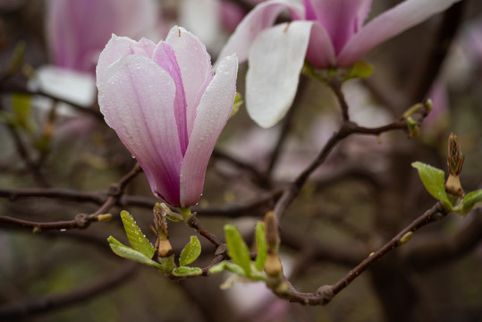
<question>Depth reading at the magnolia petal seen at (207, 129) in centimeters?</question>
<answer>around 32.9cm</answer>
<question>Tell me how far into the scene the pink magnolia flower seen at (166, 108) sits, measured from the camera. Use centimeters.</question>
<answer>around 33.0cm</answer>
<question>How far does the camera sit from the brown branch seen at (331, 145) in centimeters?</question>
<answer>around 41.6cm</answer>
<question>From the camera, how far is the dried bud husk seen at (454, 166) in centimeters?</question>
<answer>around 32.7cm</answer>
<question>Where along the depth axis is the thin twig seen at (361, 266), counting from the camera in centimeters?</question>
<answer>around 33.3cm</answer>
<question>From this vantage point, how far off is the surface at (181, 64) in centimeters?</question>
<answer>around 33.6cm</answer>
<question>The surface at (448, 185) — depth in centimeters?</question>
<answer>around 33.0cm</answer>
<question>What's the camera depth reading for the young leaf seen at (131, 253) in centimeters?</question>
<answer>around 31.7cm</answer>
